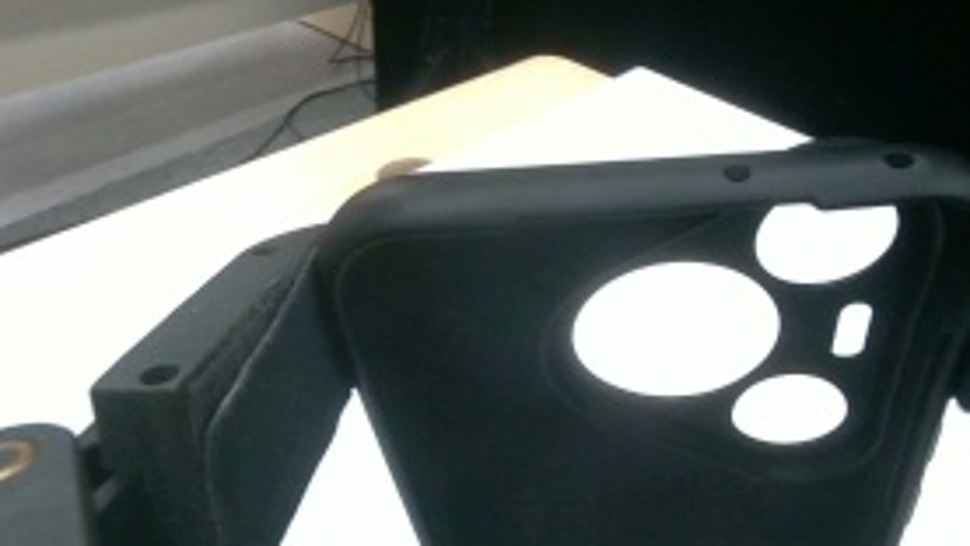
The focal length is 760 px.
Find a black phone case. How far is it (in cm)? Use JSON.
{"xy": [618, 523], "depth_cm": 10.7}
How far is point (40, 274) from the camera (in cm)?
38.7
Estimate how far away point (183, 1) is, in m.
1.52
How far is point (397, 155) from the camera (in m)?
0.53
